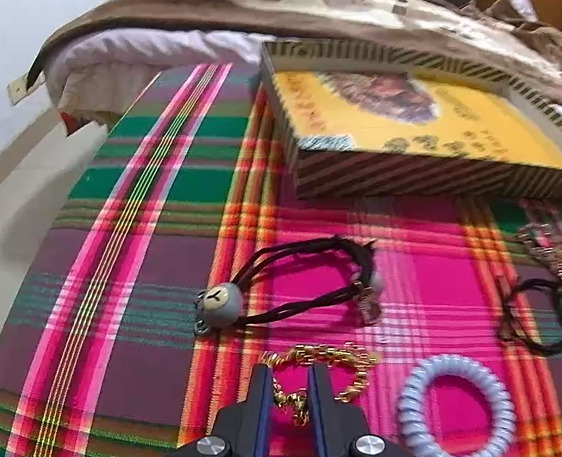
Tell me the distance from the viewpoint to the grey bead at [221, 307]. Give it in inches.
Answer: 5.7
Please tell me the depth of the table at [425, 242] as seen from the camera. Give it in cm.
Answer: 19.7
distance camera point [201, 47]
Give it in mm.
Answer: 602
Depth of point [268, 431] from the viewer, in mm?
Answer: 87
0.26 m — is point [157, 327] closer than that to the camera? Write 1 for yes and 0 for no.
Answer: 1
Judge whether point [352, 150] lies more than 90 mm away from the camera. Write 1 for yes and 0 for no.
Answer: 1
